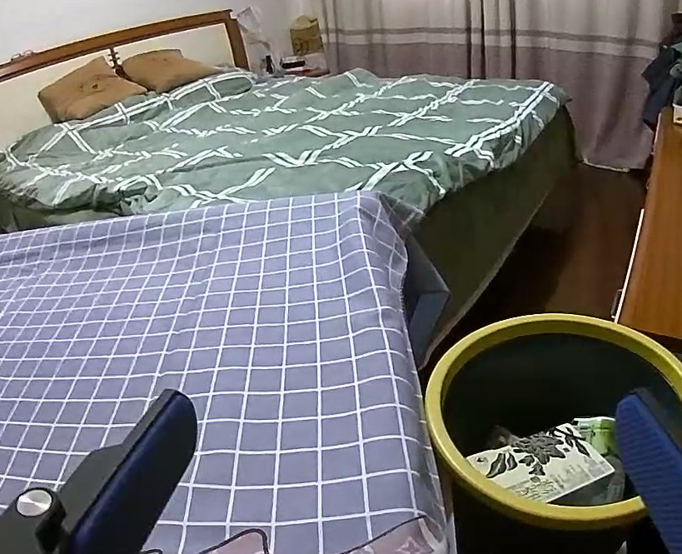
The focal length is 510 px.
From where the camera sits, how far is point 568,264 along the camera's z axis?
6.415 feet

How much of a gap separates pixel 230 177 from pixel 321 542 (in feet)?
3.863

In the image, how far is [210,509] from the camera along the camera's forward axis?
27.0 centimetres

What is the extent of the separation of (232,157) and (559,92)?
1.436m

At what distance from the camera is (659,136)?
1.370 metres

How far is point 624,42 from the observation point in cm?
229.7

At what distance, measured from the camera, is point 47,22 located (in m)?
2.102

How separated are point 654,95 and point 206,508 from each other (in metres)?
2.338

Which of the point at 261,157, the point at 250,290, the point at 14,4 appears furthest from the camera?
the point at 14,4

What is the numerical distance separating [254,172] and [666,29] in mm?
2371

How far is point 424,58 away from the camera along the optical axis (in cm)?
306.0

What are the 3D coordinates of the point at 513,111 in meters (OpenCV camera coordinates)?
(0.585, -0.571, 1.624)

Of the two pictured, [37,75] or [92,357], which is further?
[37,75]

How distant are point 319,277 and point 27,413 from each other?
29.4 cm

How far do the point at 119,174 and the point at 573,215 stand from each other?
2009 millimetres

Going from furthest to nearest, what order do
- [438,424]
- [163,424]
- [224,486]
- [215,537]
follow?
[438,424] > [224,486] > [215,537] > [163,424]

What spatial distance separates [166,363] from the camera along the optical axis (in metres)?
0.394

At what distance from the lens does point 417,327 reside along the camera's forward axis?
702 millimetres

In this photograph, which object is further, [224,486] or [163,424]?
[224,486]

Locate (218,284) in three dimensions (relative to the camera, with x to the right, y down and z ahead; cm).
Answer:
(-12.0, 0.8, 49.3)

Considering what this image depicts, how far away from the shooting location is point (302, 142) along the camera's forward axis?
153.7 cm

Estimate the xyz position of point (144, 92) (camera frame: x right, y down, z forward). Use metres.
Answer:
(-1.004, -0.897, 2.313)

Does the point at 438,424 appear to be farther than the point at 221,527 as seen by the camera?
Yes
